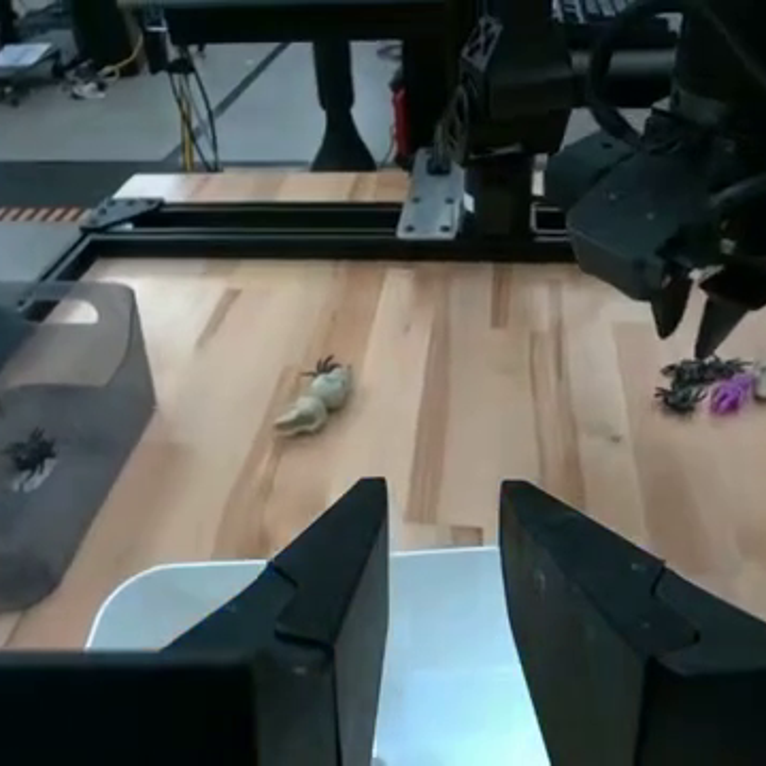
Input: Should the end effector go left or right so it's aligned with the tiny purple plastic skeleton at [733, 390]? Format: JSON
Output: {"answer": "right"}
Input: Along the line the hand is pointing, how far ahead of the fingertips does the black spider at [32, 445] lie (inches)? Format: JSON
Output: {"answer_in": 12.0}
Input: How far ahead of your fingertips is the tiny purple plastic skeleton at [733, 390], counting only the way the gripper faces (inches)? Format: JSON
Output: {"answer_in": 12.1}
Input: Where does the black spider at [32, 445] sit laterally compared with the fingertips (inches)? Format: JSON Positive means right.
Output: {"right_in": -9.3}
